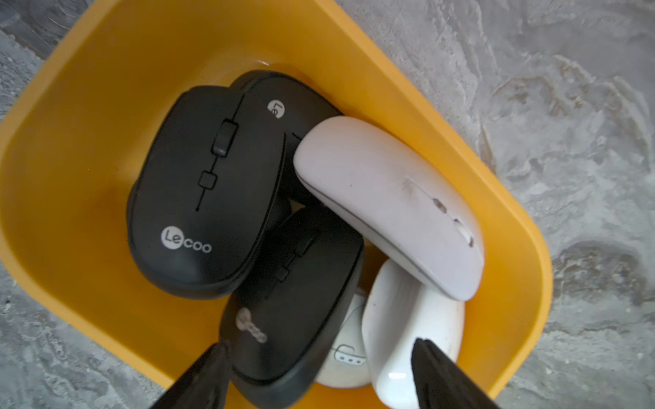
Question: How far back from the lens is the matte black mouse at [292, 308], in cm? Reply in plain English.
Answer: The camera sees the matte black mouse at [292, 308] at a depth of 11.0 centimetres.

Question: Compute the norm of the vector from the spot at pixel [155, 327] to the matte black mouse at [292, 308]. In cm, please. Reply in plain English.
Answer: The spot at pixel [155, 327] and the matte black mouse at [292, 308] are 7.1 centimetres apart.

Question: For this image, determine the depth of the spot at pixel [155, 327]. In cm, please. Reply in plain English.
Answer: The distance from the camera to the spot at pixel [155, 327] is 11.8 centimetres.

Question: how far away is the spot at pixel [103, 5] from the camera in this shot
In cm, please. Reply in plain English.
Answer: Measured from the camera, the spot at pixel [103, 5] is 8.9 centimetres away.

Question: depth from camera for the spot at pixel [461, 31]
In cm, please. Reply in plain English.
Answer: The range from the camera to the spot at pixel [461, 31] is 17.6 centimetres.

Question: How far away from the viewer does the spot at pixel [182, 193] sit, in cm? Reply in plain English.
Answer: From the lens, the spot at pixel [182, 193] is about 10.2 centimetres away.

